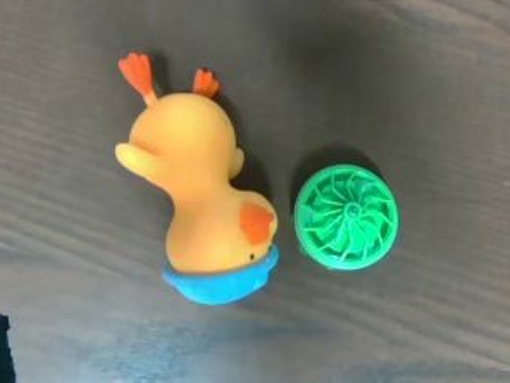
Give me the depth of the green ball. No need to be exact.
Answer:
270 millimeters
dist the green ball at (345, 207) to the orange rubber duck at (181, 152)? No need to be exact.
Answer:
82 millimeters
Grasp planning: width of the green ball? No need to be exact.
Answer:
50 millimeters
